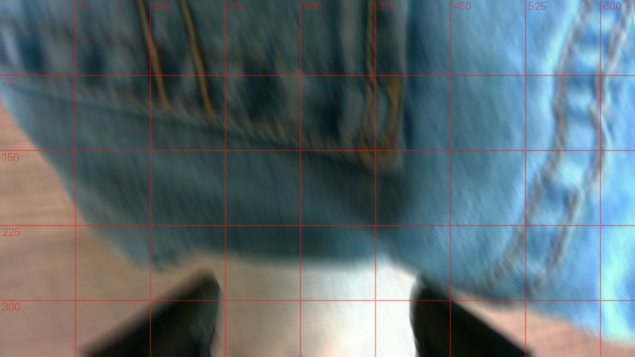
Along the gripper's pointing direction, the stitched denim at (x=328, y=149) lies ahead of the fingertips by 1.6 in.
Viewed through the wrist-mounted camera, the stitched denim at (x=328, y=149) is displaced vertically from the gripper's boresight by 1.2 in up.
